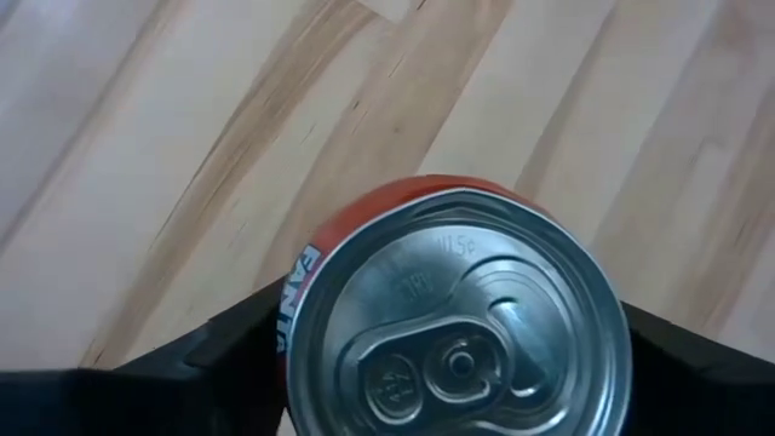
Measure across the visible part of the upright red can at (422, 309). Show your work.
True span ≈ 6.3 cm
Edge pixels: (282, 309), (621, 309)
Span in the image = 621 - 282 = 339 px
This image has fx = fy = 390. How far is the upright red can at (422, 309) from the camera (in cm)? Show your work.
Distance from the camera = focal length * true span / span in the image = 390 * 6.3 / 339 = 7.2 cm
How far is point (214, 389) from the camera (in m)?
0.060
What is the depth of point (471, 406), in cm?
7.0
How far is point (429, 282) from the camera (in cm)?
7.3
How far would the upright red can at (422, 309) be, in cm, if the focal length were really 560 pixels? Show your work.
Distance from the camera = focal length * true span / span in the image = 560 * 6.3 / 339 = 10.4 cm
